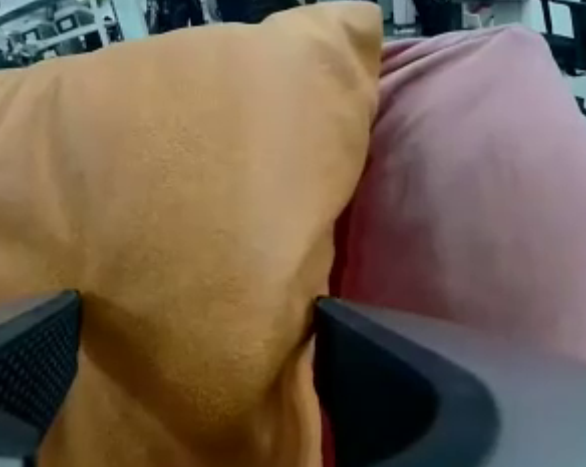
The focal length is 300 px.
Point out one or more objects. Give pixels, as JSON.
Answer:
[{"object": "pink seat", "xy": [484, 179]}, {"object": "orange pillow", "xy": [149, 225]}]

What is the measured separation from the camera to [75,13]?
1652mm

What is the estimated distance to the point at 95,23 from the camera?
1.756m

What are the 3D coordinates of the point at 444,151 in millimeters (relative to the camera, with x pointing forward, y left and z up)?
(155, -79, 38)

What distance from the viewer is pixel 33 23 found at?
61.11 inches

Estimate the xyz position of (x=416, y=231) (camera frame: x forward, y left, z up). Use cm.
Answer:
(16.5, -6.4, -0.1)

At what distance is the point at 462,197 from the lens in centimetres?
15.0

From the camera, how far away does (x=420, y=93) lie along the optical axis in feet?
0.541

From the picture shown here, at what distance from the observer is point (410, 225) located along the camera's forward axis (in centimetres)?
16.7

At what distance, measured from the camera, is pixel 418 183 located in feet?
0.536

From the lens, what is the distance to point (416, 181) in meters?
0.164
